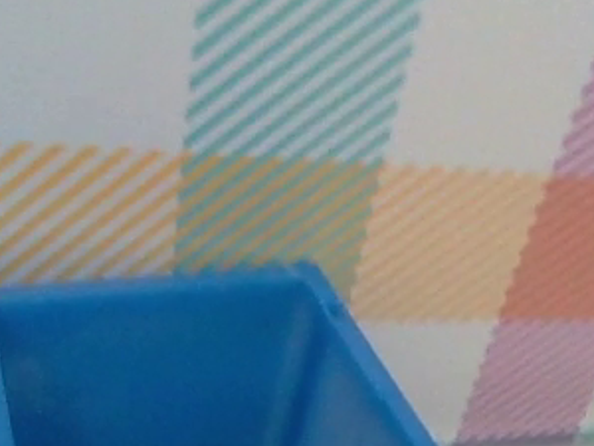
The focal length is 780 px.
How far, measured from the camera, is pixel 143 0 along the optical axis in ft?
0.943

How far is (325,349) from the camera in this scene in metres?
0.333

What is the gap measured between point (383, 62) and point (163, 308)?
13.6 cm

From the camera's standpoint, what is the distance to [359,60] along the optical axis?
1.041 ft

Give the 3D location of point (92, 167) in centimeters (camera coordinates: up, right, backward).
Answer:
(2.1, -8.1, -31.6)

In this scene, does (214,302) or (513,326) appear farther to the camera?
(513,326)

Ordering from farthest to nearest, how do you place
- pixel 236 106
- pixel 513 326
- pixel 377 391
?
pixel 513 326 → pixel 236 106 → pixel 377 391

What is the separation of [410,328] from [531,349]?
8.2 centimetres

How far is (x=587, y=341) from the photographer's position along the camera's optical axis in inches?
17.23

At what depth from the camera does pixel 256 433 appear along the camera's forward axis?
38.5cm

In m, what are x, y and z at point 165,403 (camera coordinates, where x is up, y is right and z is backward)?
(-0.083, -0.060, -0.355)

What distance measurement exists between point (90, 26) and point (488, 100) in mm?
166

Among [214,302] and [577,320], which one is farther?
[577,320]

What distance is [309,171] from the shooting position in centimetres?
33.9

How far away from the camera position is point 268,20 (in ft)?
0.986

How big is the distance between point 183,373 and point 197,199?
3.14 inches

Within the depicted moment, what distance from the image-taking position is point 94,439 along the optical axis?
349 millimetres

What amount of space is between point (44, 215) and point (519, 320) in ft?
0.816

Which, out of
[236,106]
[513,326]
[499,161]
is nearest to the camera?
[236,106]

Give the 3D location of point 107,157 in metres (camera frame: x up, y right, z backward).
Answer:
(0.025, -0.074, -0.315)

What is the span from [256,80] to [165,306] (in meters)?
0.101

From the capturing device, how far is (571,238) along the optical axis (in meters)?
0.394
